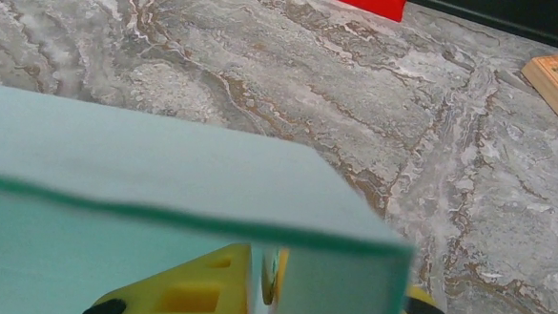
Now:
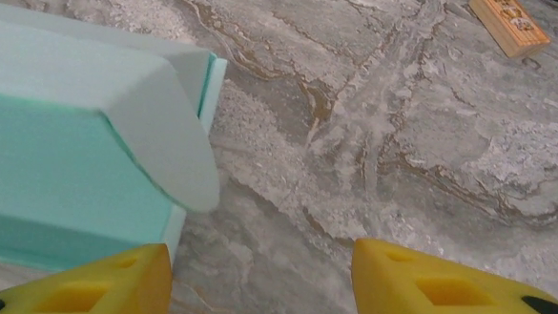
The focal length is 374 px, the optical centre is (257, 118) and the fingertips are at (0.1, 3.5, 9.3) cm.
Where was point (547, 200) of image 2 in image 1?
out of view
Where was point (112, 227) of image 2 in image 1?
out of view
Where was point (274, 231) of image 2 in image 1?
out of view
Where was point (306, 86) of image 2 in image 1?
[354, 179]
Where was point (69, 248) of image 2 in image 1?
out of view
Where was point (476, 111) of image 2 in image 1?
[549, 205]
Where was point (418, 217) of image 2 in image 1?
out of view
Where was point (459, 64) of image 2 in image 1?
[521, 145]
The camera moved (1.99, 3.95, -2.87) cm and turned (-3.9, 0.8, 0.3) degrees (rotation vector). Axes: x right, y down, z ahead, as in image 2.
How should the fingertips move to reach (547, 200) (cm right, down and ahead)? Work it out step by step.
Match in image 1: out of view, so can't triangulate
Depth by eye: about 21.6 cm
Right of the camera: about 16.9 cm
Down from the camera: about 4.8 cm
From the fingertips = (right, down, depth) - fingertips = (16.9, 4.8, 21.6) - (0.1, 3.5, 9.3) = (16.8, 1.3, 12.3) cm
Is that point where the fingertips would close? no
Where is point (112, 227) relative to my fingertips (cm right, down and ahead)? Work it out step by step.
Match in image 1: out of view, so can't triangulate
Depth by eye: about 16.3 cm
Right of the camera = (x - centre x) * depth / focal length = (112 - 257) * 16.3 / 374 = -6.3 cm
Down from the camera = (y - centre y) * depth / focal length = (227 - 118) * 16.3 / 374 = 4.8 cm
From the fingertips = (right, down, depth) - fingertips = (-6.3, 4.8, 16.3) - (0.1, 3.5, 9.3) = (-6.4, 1.3, 7.0) cm
Is that point where the fingertips would close? no
